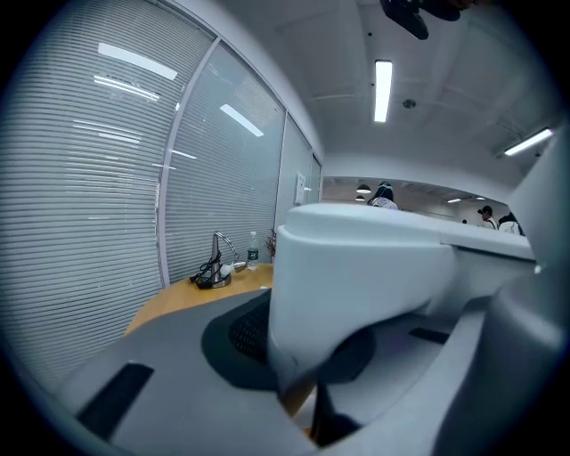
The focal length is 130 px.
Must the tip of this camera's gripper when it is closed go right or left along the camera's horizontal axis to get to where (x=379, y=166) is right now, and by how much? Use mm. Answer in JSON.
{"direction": "right", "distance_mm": 2154}

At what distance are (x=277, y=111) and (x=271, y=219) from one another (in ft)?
3.897

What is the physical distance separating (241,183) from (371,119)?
343.0 cm

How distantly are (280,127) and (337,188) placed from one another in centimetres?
322.5

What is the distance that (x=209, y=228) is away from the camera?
0.769m

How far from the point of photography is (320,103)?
2.239m

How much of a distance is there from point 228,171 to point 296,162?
47.00 inches

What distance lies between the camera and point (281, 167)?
144.1cm

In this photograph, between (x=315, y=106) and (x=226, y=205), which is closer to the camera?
(x=226, y=205)

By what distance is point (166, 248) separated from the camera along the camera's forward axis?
541mm

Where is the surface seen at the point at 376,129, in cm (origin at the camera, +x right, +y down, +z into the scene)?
(216.0, -232.8, 242.2)

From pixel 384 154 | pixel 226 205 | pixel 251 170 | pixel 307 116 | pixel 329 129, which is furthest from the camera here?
pixel 329 129

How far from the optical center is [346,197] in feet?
13.038

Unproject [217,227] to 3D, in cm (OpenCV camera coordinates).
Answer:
(-44.2, 0.3, 82.2)

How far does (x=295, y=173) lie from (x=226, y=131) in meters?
1.168

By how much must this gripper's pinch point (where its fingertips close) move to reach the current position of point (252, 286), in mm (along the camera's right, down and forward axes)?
(-165, 229, 488)

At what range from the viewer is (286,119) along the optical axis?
4.398 ft

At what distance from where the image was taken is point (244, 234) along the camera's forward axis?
3.490ft

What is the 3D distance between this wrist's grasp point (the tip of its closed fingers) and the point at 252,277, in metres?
0.637

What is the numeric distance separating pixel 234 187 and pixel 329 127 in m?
3.326

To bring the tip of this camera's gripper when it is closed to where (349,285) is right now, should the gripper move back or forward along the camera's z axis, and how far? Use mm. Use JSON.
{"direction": "back", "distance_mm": 62}

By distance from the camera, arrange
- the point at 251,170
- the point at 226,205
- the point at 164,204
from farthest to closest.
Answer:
the point at 251,170 > the point at 226,205 > the point at 164,204

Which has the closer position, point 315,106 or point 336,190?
point 315,106

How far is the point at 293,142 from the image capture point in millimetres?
1611

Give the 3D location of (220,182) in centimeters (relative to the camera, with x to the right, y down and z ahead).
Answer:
(-41.8, -28.9, 78.9)

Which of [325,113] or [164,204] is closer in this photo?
[164,204]

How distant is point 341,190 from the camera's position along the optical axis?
397.9 centimetres
